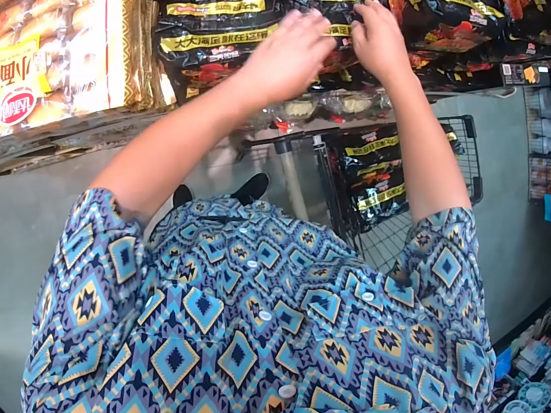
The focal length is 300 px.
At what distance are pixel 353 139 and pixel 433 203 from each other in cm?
47.9

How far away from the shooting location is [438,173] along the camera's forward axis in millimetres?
365

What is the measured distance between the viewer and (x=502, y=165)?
1885mm

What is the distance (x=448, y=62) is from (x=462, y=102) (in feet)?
4.606

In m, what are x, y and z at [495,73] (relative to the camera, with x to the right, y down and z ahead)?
(0.631, -0.369, 0.630)

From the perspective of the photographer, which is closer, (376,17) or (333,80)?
(376,17)

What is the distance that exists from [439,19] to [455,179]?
25.8 cm

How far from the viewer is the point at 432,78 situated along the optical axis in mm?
647

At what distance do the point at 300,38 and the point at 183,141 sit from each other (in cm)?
21.0

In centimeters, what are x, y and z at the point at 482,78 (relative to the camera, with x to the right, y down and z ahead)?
(59.2, -35.4, 65.4)

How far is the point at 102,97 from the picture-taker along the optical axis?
0.909 ft

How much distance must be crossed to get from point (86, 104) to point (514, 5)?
70.1 centimetres

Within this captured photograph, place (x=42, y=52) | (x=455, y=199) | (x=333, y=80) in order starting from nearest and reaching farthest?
(x=42, y=52), (x=455, y=199), (x=333, y=80)

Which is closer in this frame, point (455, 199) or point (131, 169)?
point (131, 169)

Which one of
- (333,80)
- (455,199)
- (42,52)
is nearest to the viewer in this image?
(42,52)

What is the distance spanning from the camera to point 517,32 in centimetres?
35.9

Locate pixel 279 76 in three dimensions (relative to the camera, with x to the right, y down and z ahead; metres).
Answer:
(0.005, -0.160, 0.348)

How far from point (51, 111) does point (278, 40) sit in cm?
30.4

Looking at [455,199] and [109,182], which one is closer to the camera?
[109,182]

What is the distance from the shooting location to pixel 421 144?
0.376 m

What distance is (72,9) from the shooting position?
9.44 inches

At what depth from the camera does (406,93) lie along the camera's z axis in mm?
376

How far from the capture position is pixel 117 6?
250 millimetres
